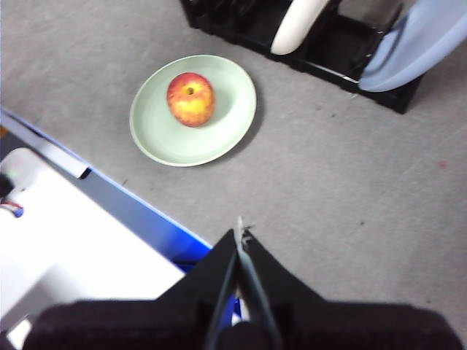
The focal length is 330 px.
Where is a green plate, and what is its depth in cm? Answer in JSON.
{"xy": [174, 144], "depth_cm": 50.8}
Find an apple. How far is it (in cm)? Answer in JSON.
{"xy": [190, 92], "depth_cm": 47.2}
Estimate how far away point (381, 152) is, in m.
0.456
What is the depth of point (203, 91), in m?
0.466
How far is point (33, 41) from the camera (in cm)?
65.5
